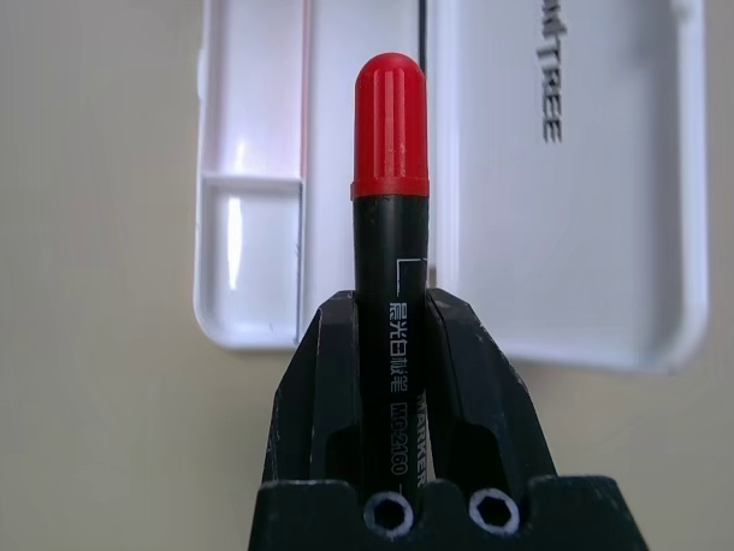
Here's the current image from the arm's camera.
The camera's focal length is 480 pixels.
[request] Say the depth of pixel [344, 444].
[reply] about 7.7 centimeters
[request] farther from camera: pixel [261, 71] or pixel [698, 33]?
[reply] pixel [261, 71]
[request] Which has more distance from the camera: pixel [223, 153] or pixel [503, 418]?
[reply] pixel [223, 153]
